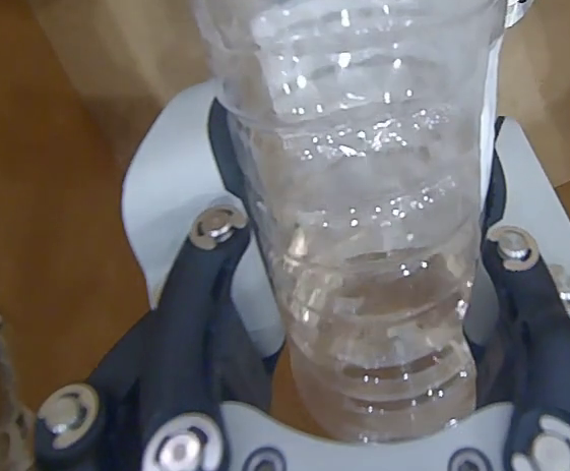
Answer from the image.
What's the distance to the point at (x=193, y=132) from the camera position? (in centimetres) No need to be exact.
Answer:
11 centimetres.
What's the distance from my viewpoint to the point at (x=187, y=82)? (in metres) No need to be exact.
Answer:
0.26 metres.
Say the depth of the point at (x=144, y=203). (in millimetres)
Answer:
109 millimetres.
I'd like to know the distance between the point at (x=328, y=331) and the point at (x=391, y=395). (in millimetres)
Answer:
25 millimetres.
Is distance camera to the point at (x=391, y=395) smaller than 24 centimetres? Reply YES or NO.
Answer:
YES.
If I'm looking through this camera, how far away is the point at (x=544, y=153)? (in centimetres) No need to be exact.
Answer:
27 centimetres.
